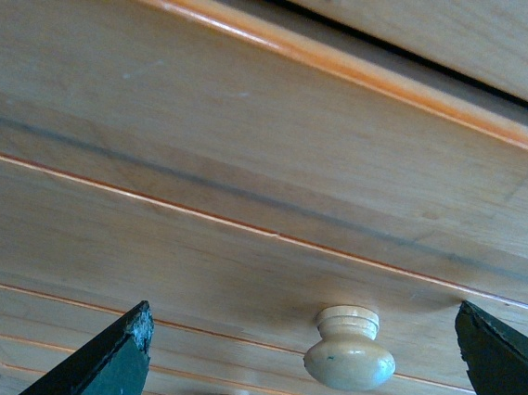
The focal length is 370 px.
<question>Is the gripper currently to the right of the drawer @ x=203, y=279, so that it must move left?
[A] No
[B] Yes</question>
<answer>[B]</answer>
